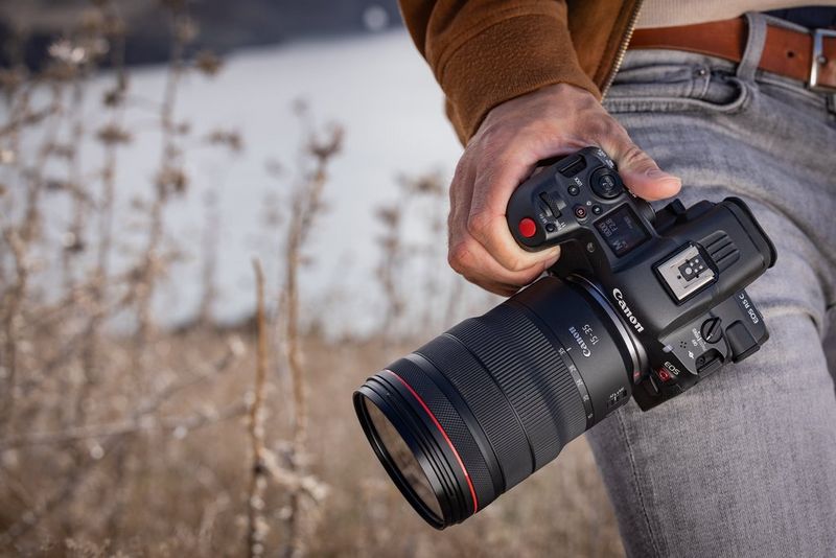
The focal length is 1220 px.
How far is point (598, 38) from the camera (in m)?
0.718
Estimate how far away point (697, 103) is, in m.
0.697
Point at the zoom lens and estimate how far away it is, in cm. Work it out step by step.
Pixel: (496, 396)
Edge pixels: (386, 469), (618, 319)
Apparent size = √((618 − 386)² + (469 − 319)²) = 276 px
Actual size ≈ 15.0 cm
Distance from the camera = focal length × actual size ÷ apparent size = 1220 × 15.0 ÷ 276 = 66.3 cm
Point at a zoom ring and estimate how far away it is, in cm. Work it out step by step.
Pixel: (527, 376)
Edge pixels: (487, 314), (566, 441)
Apparent size = √((566 − 487)² + (441 − 314)²) = 150 px
Actual size ≈ 8.2 cm
Distance from the camera = focal length × actual size ÷ apparent size = 1220 × 8.2 ÷ 150 = 66.7 cm
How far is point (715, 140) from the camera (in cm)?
69.9
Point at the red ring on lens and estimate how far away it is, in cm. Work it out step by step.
Pixel: (445, 438)
Edge pixels: (390, 370), (478, 510)
Apparent size = √((478 − 390)² + (510 − 370)²) = 165 px
Actual size ≈ 8.8 cm
Distance from the camera = focal length × actual size ÷ apparent size = 1220 × 8.8 ÷ 165 = 65.1 cm
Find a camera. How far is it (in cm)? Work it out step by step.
Pixel: (570, 335)
Edge pixels: (388, 470), (745, 204)
Apparent size = √((745 − 388)² + (470 − 204)²) = 445 px
Actual size ≈ 24.2 cm
Distance from the camera = focal length × actual size ÷ apparent size = 1220 × 24.2 ÷ 445 = 66.3 cm
